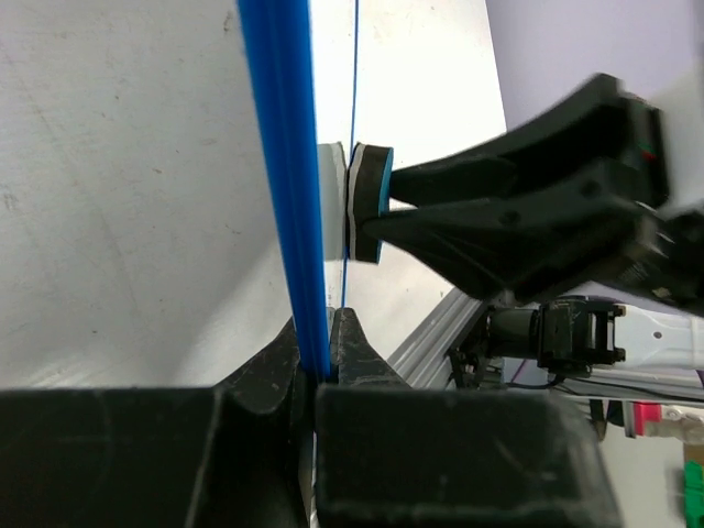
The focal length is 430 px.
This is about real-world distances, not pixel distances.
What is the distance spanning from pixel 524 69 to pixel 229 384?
728mm

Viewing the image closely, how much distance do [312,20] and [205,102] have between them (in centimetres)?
13.0

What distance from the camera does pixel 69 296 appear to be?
18.6 cm

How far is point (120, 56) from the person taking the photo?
206mm

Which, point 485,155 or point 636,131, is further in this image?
point 485,155

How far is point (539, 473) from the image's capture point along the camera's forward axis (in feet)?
0.102

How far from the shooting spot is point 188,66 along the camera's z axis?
0.235 m

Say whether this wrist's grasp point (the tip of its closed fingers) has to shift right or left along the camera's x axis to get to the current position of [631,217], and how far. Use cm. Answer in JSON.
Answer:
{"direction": "right", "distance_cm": 10.7}

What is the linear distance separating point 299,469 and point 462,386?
44.2cm

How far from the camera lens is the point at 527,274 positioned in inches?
7.90

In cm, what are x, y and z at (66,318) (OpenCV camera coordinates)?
(-12.0, 2.2, 18.5)

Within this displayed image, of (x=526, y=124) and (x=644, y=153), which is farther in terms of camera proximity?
(x=526, y=124)

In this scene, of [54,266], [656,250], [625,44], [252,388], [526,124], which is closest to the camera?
[252,388]

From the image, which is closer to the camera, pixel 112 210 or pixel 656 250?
pixel 656 250

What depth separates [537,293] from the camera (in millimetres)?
209

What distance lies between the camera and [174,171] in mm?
227

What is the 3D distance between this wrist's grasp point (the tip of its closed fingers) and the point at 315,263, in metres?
0.077

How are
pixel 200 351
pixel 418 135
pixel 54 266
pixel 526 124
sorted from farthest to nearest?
pixel 418 135 → pixel 200 351 → pixel 526 124 → pixel 54 266

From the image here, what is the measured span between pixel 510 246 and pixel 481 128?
1.441ft

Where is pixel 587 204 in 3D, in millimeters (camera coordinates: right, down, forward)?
(91, -24, 160)

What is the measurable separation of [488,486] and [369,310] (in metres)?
0.333

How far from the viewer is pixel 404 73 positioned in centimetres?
41.9

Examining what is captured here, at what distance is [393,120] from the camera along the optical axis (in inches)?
15.82

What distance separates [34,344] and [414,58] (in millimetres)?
409

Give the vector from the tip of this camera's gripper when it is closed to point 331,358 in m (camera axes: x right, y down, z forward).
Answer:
(0.003, 0.003, -0.052)

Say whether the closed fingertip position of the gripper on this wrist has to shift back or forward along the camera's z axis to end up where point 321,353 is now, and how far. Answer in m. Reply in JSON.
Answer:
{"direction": "back", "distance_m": 0.060}

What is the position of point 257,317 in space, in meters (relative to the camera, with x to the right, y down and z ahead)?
(-0.053, 0.031, 0.269)
